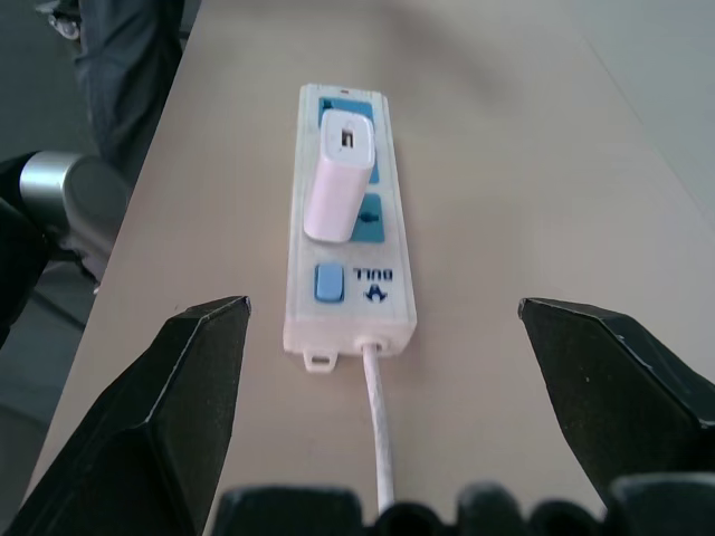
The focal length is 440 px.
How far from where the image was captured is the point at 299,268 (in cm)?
18.7

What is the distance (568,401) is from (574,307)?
18mm

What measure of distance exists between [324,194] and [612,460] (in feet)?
0.44

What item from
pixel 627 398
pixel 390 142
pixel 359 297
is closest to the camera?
pixel 627 398

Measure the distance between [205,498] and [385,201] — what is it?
17.1 centimetres

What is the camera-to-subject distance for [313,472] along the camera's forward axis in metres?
0.18

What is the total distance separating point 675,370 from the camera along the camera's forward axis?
64 millimetres

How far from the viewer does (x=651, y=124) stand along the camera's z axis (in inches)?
15.82

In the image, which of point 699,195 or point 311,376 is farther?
point 699,195

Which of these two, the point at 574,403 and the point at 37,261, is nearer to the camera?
the point at 574,403

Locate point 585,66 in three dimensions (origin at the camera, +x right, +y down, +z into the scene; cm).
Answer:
(24.0, -20.6, 44.6)

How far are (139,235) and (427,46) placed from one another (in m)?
0.32

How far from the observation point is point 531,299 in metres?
0.10

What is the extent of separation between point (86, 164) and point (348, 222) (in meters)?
0.28

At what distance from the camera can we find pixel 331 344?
0.19 m

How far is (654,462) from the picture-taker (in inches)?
2.49

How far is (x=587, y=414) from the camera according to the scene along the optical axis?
77 millimetres

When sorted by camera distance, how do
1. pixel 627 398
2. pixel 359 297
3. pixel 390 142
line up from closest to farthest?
pixel 627 398 < pixel 359 297 < pixel 390 142

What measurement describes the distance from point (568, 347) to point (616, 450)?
0.062 feet

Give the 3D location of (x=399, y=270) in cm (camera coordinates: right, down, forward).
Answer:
(2.1, 0.1, 19.6)

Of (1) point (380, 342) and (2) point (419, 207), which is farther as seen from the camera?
(2) point (419, 207)

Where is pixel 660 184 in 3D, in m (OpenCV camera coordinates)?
(0.251, -0.067, 0.354)

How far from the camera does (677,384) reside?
6.1 cm
